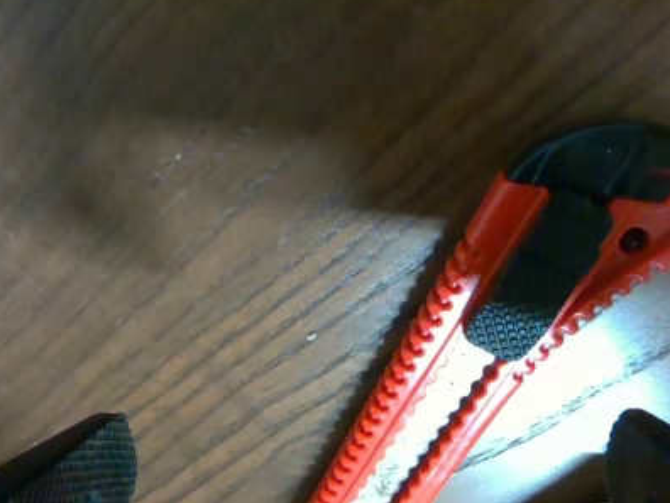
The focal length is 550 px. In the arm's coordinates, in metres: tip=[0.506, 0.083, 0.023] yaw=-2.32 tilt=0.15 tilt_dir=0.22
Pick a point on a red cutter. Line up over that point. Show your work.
Red cutter: pixel (599, 212)
Where the gripper would land: (381, 373)
Error right in the image: about 0.039 m
Error up in the image: about 0.039 m
Image right, in the arm's axes = (cos(yaw), sin(yaw)) = (cos(-2.32), sin(-2.32)) = (-0.681, -0.732)
Image up, in the arm's axes = (-sin(yaw), cos(yaw)) = (0.732, -0.681)
Move = error right * image right + error up * image up = 0.039 * (-0.681, -0.732) + 0.039 * (0.732, -0.681) = (0.002, -0.055) m
Goal = tip + move = (0.506, 0.083) + (0.002, -0.055) = (0.508, 0.028) m
Length of the move = sqrt(0.002^2 + (-0.055)^2) = 0.055 m
Already lined up (within 0.02 m)? 0.055 >= 0.02, so no
